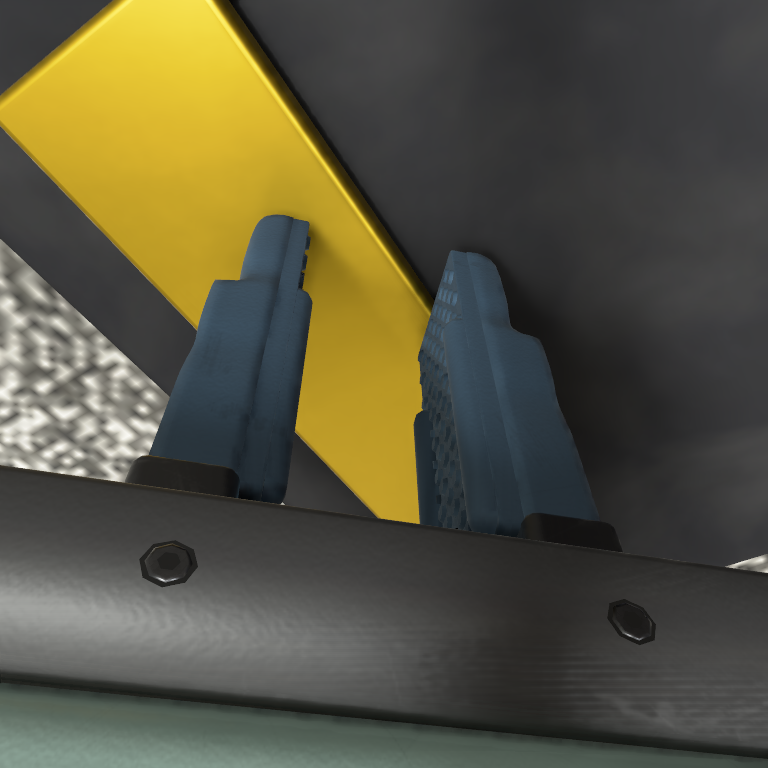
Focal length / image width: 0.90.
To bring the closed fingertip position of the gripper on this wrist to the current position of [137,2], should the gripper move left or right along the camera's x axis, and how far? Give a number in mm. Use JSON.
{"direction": "left", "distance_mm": 38}

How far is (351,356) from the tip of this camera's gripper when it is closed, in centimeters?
1.9

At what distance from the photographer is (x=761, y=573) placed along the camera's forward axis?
0.075m

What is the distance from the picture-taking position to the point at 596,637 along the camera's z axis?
2.51 inches

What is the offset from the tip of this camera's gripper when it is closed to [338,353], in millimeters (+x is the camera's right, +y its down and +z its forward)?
(-7, 13, 11)

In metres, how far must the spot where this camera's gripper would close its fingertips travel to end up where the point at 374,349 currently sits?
0.016

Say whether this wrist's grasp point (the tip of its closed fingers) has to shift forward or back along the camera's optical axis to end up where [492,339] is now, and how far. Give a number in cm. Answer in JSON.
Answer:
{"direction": "back", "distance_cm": 3.3}

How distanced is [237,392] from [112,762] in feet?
0.174

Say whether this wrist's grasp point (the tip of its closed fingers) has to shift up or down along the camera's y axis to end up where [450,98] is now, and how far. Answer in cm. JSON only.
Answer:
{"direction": "up", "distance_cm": 3.6}

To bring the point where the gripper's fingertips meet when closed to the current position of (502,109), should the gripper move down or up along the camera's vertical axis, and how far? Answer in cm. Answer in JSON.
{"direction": "up", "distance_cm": 3.4}

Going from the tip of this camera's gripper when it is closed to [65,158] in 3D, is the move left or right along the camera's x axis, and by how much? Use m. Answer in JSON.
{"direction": "left", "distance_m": 0.058}

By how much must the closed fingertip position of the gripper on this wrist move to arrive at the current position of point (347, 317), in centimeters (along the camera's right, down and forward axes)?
(-0.5, 0.5, 0.5)

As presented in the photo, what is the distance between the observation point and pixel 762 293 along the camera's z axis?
0.162 meters

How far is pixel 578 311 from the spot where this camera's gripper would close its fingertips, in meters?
0.052

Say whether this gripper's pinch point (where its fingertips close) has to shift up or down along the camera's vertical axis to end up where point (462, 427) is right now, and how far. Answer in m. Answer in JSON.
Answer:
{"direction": "down", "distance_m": 0.027}

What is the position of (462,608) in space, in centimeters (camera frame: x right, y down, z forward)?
(0.7, 2.0, 6.3)

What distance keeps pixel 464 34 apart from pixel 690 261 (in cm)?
7.2

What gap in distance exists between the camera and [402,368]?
166 mm

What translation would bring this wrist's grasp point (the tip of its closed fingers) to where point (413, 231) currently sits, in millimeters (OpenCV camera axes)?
(10, -14, 2)

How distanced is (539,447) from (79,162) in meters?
0.103
